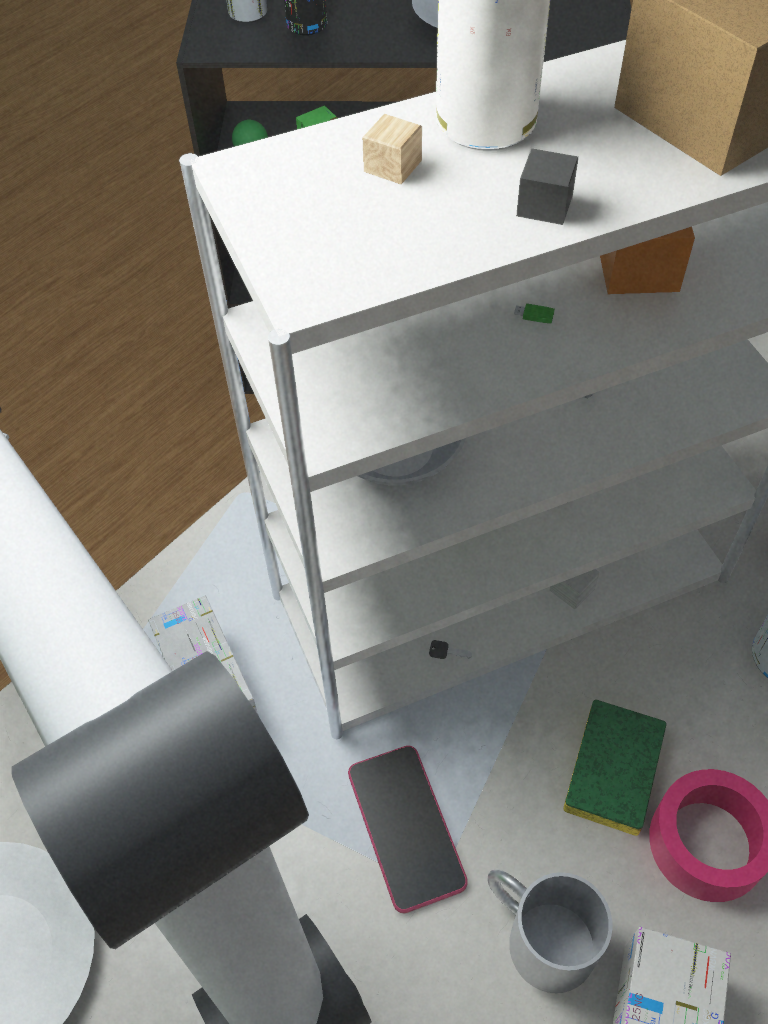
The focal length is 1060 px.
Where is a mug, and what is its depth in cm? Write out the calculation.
Location: (555, 928)
Edge pixels: (543, 877), (576, 986)
Apparent span = √((576 − 543)² + (986 − 877)²) = 114 px
Physical span ≈ 9.3 cm
Distance = focal length × physical span / apparent span = 1060 × 9.3 / 114 = 86.5 cm
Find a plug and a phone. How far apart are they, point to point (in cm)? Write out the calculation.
Plug: pixel (535, 313), depth ≈ 77.8 cm
Phone: pixel (407, 829), depth ≈ 98.4 cm
Gap across the image ≈ 45.0 cm
Depth gap = 98.4 − 77.8 = 20.6 cm
Straight-line distance = √(gap across the image² + depth gap²) = √(45.0² + 20.6²) = 49.5 cm
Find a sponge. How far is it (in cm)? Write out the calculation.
Location: (615, 767)
Edge pixels: (601, 823), (632, 711)
Apparent span = √((632 − 601)² + (823 − 711)²) = 116 px
Physical span ≈ 11.3 cm
Distance = focal length × physical span / apparent span = 1060 × 11.3 / 116 = 103.3 cm
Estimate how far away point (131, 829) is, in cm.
43.5
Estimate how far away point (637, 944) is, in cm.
86.1
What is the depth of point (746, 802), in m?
0.96
